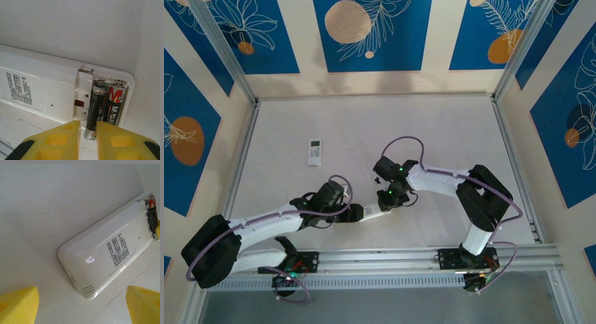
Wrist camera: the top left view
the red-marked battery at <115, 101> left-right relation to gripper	right
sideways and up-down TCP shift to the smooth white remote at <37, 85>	0.037 m to the left and 0.026 m up
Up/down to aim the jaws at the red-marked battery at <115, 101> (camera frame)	up
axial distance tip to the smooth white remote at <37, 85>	0.014 m
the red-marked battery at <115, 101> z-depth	0.083 m
